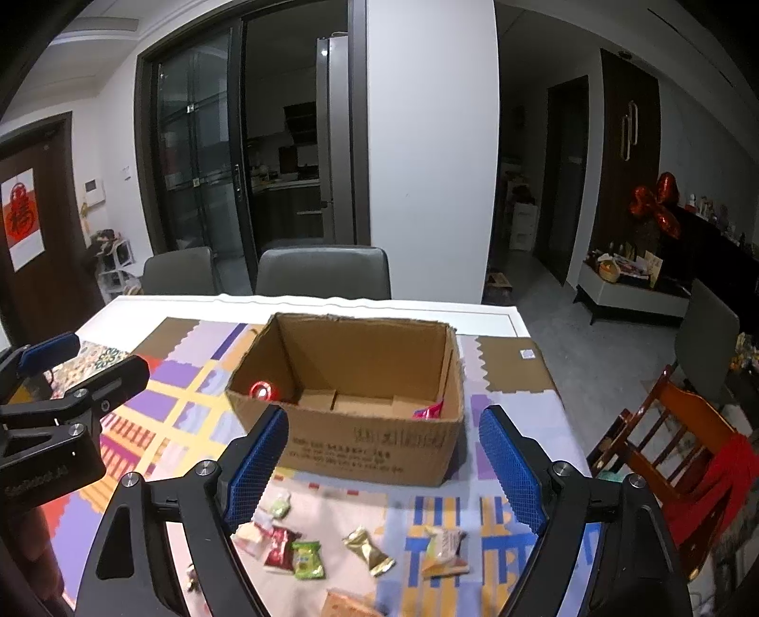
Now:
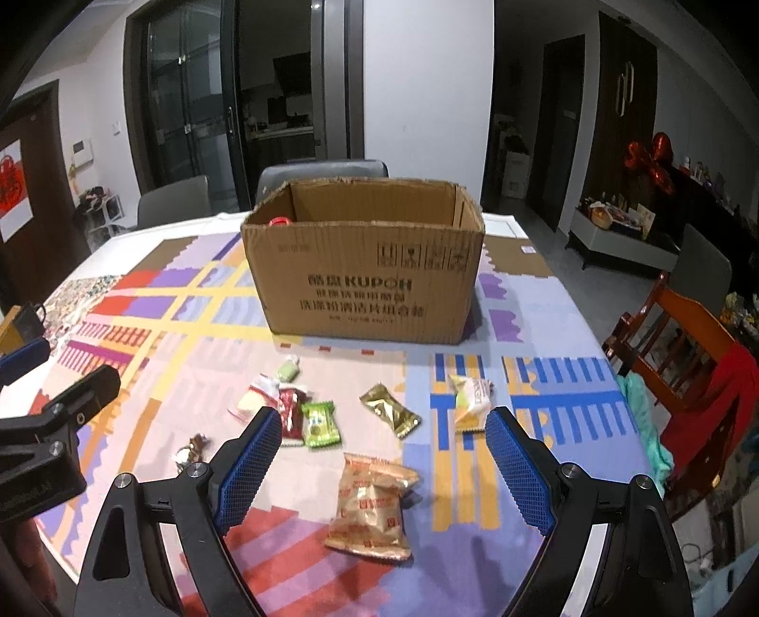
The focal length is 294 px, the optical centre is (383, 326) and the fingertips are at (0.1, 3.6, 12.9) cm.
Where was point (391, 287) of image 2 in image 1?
[370, 454]
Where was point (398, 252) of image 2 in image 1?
[375, 435]
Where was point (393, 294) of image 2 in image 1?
[373, 458]
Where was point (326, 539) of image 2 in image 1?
out of view
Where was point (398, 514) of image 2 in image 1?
out of view
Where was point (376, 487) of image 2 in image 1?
out of view
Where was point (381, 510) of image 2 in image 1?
out of view
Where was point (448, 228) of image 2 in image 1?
[422, 419]
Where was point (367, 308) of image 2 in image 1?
[350, 464]
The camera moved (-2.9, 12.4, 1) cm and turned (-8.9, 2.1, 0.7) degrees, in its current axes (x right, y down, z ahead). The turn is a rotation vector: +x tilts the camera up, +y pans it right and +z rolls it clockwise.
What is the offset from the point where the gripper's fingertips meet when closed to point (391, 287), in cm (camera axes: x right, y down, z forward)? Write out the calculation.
Match in image 1: (370, 454)
Lens distortion: too large to triangulate
Depth by eye ≈ 28.3 cm
Right of the camera = (x − centre x) × depth / focal length = (391 − 383) × 28.3 / 294 = 0.8 cm
Down from the camera = (y − centre y) × depth / focal length = (287 − 326) × 28.3 / 294 = -3.8 cm
From the fingertips = (right, down, depth) − fingertips = (0.8, -3.8, 28.3) − (0.1, 3.6, 12.9) = (0.7, -7.4, 15.4) cm
Between the fingers? no
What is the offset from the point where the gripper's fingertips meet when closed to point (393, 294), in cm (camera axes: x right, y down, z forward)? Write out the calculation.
Match in image 1: (373, 458)
Lens distortion: too large to triangulate
Depth by eye ≈ 28.8 cm
Right of the camera = (x − centre x) × depth / focal length = (393 − 383) × 28.8 / 294 = 1.0 cm
Down from the camera = (y − centre y) × depth / focal length = (294 − 326) × 28.8 / 294 = -3.1 cm
From the fingertips = (right, down, depth) − fingertips = (1.0, -3.1, 28.8) − (0.1, 3.6, 12.9) = (0.9, -6.7, 15.9) cm
Between the fingers? no
